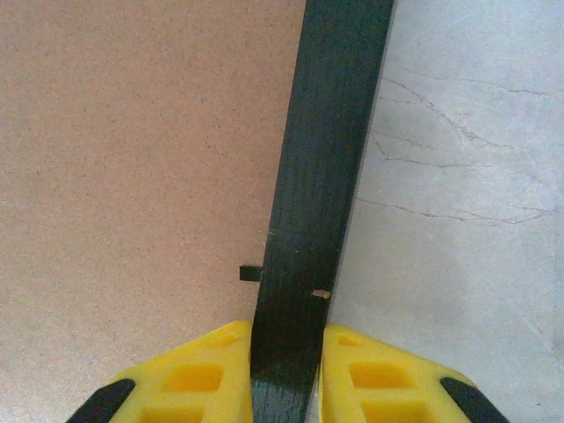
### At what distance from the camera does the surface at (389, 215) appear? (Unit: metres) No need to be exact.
0.10 m

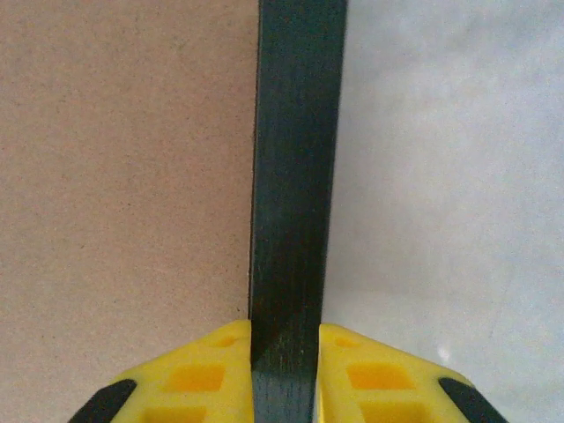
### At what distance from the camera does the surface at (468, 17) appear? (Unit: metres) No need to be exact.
0.09 m

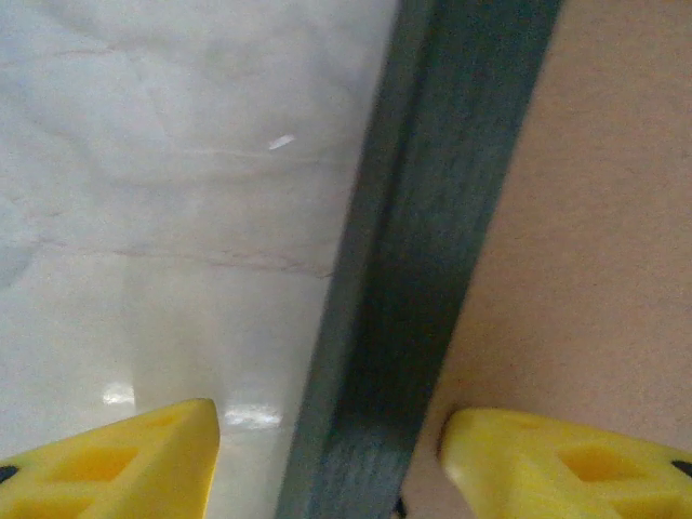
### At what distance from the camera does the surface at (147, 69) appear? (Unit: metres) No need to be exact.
0.08 m

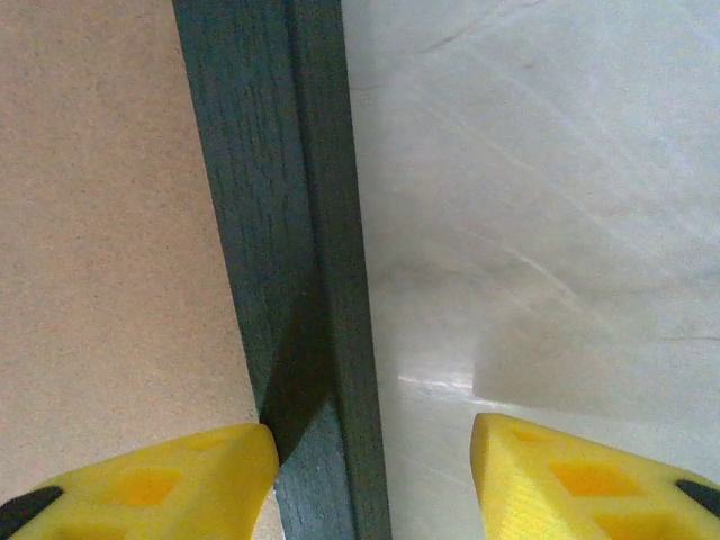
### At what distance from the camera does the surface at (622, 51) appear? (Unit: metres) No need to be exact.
0.07 m

